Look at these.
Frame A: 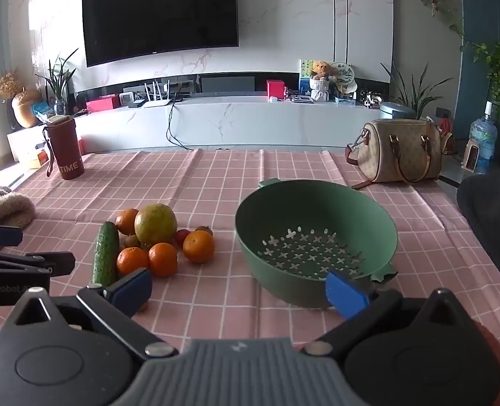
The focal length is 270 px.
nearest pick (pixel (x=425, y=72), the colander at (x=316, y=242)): colander at (x=316, y=242)
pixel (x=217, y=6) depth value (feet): 4.8
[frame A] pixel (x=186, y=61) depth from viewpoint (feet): 5.8
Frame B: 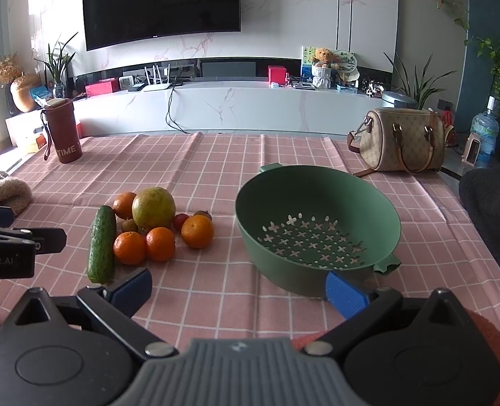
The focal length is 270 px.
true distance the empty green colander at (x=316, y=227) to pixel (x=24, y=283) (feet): 1.4
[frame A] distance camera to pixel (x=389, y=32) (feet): 5.1
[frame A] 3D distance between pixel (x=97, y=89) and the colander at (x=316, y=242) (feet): 7.4
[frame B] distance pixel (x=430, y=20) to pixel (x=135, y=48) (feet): 7.7
